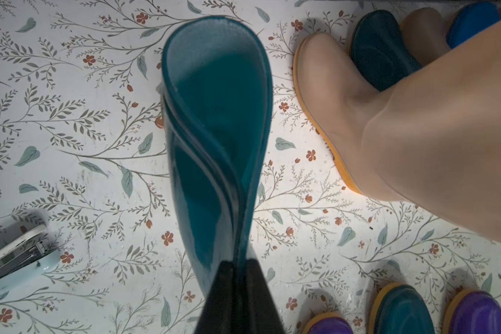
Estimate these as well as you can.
<question>To retreat from the beige boot at (471, 143), should a gripper at the image's centre head left or right in the picture?</question>
<answer>Left.</answer>
<question>Suppose the dark teal rain boot at (400, 325) and the beige boot at (471, 143) traded spots. Would the dark teal rain boot at (400, 325) then be farther from the camera than the beige boot at (471, 143)?</question>
<answer>No.</answer>
<question>Subtracting the camera distance of the beige boot at (471, 143) from that of the dark teal rain boot at (400, 325), is the result positive or negative?</question>
<answer>Positive.</answer>
<question>A caption banner slides in from one edge of the photo. From which edge, top or bottom, must it come to cover the beige boot at (471, 143) before the dark teal rain boot at (400, 325)?</question>
<answer>Top.</answer>
